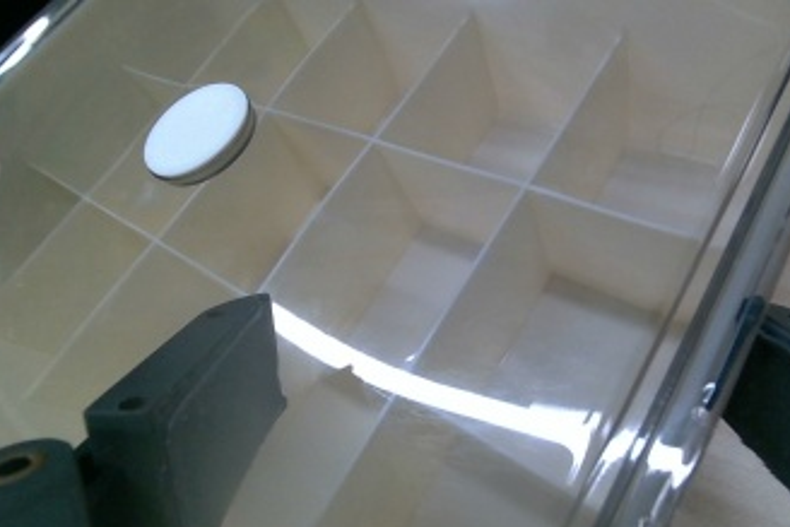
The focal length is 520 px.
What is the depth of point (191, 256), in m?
0.187
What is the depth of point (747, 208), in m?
0.087
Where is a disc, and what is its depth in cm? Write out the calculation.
Position in the image: (196, 131)
Edges: (158, 176), (244, 91)
Apparent span = sqrt((244 - 158)**2 + (176 - 91)**2) = 121 px
Physical span ~ 3.3 cm
Distance from the camera = focal length * physical span / apparent span = 520 * 3.3 / 121 = 14.2 cm
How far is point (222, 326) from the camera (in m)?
0.085
